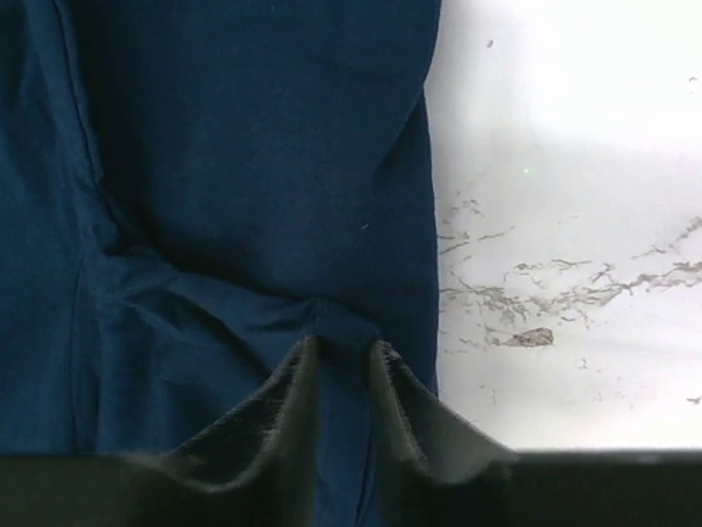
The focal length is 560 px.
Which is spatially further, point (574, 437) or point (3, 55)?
point (574, 437)

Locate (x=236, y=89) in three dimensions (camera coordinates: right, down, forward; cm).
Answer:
(-3.0, -4.6, 14.9)

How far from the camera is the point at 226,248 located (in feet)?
0.53

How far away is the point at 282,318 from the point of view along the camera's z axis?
0.533 ft

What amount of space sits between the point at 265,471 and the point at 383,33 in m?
0.10

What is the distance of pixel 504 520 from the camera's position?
4.4cm

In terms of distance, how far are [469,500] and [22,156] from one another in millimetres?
168

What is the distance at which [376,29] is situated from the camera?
13.6 centimetres

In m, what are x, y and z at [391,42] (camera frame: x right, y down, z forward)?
(0.010, -0.053, 0.137)

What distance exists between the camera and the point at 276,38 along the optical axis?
5.62 inches

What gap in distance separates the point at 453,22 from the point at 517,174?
0.149 ft

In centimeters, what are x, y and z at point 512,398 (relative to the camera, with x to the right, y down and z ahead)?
(5.7, 4.7, 19.5)

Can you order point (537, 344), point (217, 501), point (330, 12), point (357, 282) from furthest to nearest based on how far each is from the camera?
point (537, 344), point (357, 282), point (330, 12), point (217, 501)

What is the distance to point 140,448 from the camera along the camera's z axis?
190mm

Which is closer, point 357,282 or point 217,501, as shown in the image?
point 217,501

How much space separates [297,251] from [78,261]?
2.89 inches

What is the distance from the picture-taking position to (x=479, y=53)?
0.494 feet

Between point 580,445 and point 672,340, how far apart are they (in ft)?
0.17

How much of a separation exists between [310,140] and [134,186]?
54 millimetres

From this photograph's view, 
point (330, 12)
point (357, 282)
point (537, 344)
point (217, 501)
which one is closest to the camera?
point (217, 501)

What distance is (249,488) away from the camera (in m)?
0.07

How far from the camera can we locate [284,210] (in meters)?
0.15
